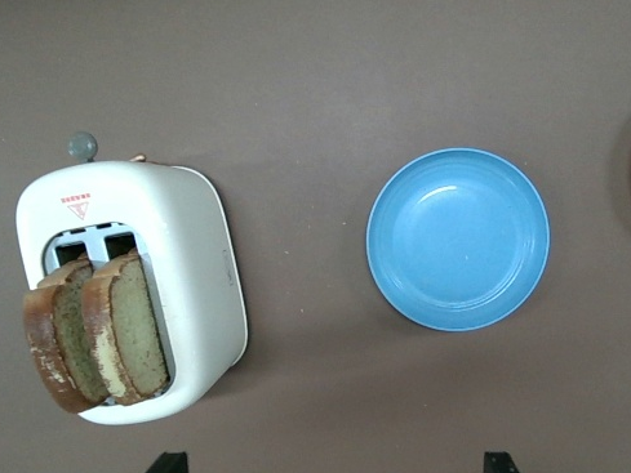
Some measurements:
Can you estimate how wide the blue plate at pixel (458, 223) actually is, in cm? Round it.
20 cm

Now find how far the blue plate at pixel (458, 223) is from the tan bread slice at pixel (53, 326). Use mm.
394 mm

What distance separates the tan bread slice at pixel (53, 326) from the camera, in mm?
343 mm

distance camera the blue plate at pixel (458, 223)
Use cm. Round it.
56 cm

